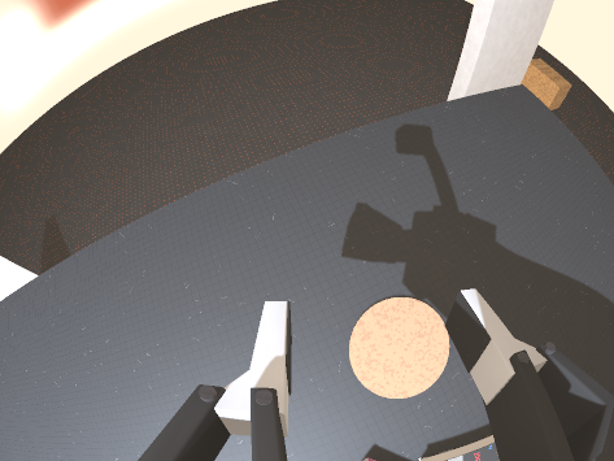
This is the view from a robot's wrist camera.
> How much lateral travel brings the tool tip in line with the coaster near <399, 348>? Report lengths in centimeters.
5.7 centimeters right
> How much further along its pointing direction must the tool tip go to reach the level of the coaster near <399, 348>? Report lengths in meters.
about 0.071 meters
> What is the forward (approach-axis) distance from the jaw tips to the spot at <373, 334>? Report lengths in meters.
about 0.085 meters
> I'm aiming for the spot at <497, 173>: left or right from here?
right
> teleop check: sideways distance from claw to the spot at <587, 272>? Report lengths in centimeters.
34.6 centimeters right
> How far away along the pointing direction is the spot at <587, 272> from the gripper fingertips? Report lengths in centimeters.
about 8.7 centimeters
